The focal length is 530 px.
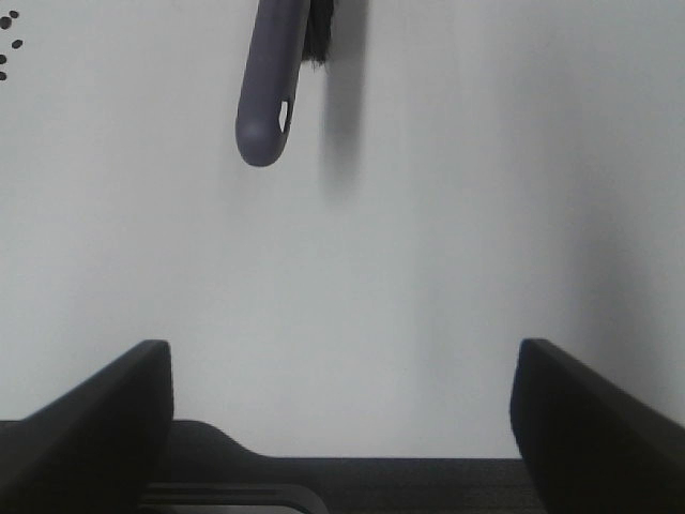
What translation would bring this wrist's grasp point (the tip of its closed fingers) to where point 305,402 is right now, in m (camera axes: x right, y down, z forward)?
(-0.027, 0.087, 0.269)

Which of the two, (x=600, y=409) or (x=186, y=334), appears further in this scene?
(x=186, y=334)

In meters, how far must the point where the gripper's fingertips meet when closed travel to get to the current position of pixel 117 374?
0.047

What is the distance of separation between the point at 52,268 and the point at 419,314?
284mm

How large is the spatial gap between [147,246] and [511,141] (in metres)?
0.295

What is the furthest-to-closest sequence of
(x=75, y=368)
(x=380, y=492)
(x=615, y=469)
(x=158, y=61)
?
(x=158, y=61) → (x=75, y=368) → (x=380, y=492) → (x=615, y=469)

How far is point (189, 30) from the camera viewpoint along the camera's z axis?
17.93 inches

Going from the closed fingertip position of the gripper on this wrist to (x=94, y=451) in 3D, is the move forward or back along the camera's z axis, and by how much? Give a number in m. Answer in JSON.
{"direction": "back", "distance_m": 0.036}

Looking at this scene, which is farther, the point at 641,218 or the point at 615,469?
the point at 641,218

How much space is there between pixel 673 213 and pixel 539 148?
0.107m

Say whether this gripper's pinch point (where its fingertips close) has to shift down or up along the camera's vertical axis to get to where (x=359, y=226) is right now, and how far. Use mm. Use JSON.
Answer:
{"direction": "up", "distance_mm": 41}

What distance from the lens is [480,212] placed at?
1.344 ft

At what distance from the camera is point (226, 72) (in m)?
0.445

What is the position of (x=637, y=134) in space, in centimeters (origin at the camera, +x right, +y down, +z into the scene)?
(22.6, -8.0, 41.6)

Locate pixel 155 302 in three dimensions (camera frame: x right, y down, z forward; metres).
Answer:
(-0.142, 0.049, 0.410)

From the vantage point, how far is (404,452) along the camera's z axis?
1.247 feet

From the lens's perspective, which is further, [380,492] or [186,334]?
[186,334]

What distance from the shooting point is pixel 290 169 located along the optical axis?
425 mm

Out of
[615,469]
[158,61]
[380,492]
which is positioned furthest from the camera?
[158,61]

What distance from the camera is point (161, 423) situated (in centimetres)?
11.1

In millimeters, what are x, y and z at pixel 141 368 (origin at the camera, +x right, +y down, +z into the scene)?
(-38, 24, 101)

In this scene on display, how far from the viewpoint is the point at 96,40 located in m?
0.458

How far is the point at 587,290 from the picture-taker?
15.52 inches

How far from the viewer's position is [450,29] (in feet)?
1.451

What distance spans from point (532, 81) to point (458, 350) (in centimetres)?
22.0

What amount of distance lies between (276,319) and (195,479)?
0.124 m

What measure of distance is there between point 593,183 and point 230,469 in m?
0.341
